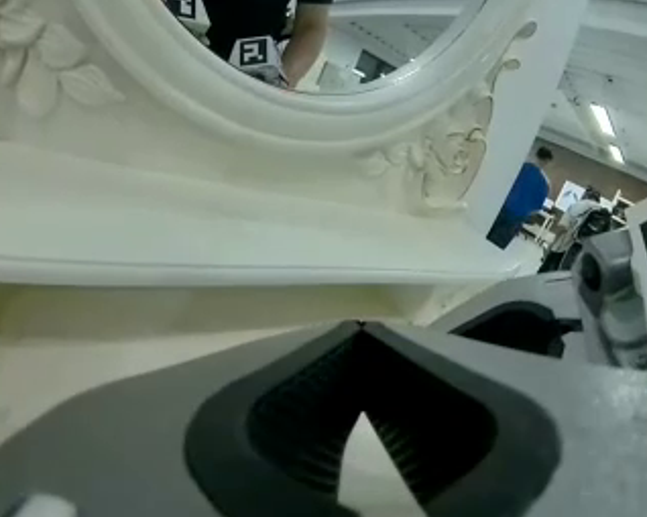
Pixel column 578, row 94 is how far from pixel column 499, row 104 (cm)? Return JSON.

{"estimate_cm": 408}

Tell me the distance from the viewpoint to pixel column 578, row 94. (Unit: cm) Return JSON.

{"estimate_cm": 269}

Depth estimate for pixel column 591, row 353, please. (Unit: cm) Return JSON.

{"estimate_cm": 11}

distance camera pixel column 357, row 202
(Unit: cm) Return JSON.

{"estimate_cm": 35}

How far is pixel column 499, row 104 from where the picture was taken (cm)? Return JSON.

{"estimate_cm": 37}

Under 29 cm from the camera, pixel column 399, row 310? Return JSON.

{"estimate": false}

